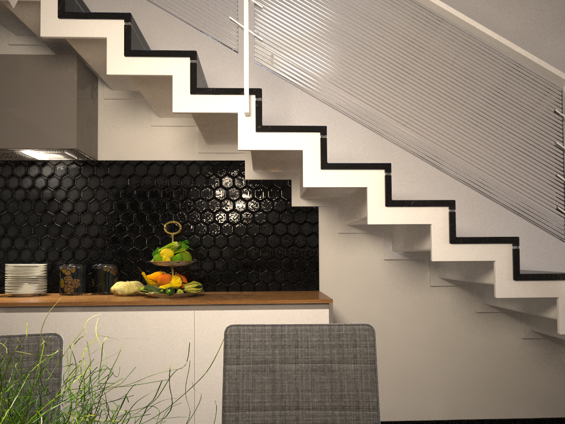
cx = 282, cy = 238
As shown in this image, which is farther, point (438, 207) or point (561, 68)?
point (561, 68)

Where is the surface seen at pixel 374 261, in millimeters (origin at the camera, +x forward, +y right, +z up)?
(3120, 587, -144)

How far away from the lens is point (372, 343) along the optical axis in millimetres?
1369

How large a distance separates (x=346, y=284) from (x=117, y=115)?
1.80m

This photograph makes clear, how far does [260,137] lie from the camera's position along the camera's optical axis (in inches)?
87.2

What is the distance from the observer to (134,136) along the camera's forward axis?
3.08m

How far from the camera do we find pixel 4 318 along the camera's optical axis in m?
2.42

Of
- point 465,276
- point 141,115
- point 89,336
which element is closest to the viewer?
point 89,336

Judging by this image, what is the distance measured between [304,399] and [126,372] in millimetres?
1397

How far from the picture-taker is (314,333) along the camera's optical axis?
1387 mm

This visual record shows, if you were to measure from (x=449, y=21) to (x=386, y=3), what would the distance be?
4.00 feet

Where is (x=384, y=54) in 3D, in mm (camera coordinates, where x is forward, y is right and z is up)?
(2197, 460, 829)

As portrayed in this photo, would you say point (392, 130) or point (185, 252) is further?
point (185, 252)

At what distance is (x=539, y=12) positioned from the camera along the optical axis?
322cm

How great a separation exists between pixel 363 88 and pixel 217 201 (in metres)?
1.25

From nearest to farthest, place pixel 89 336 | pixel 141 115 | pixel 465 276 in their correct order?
pixel 89 336 → pixel 465 276 → pixel 141 115

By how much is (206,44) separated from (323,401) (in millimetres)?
2526

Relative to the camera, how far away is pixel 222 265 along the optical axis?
3062 mm

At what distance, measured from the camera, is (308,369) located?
1.36 meters

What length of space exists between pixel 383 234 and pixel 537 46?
1610 millimetres

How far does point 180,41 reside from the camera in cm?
312

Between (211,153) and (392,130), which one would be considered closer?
(392,130)

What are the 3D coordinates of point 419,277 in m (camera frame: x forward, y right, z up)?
(3.13, 0.87, -0.25)
